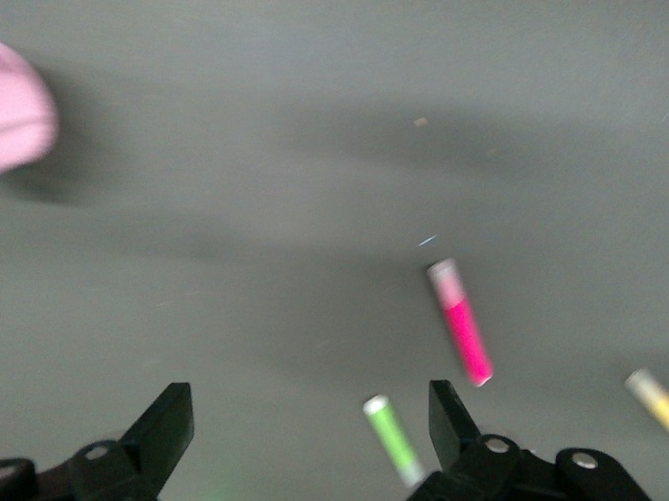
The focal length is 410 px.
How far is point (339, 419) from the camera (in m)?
0.407
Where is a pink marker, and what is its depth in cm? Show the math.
Location: (444, 277)
Endpoints: (449, 327), (474, 318)
Span in pixels = √((474 - 449)² + (327 - 318)²) = 27 px
Physical span ≈ 2.3 cm
Distance from the camera = focal length · physical span / span in pixels = 410 · 2.3 / 27 = 34.9 cm
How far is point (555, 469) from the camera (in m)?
0.100
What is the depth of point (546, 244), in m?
0.314
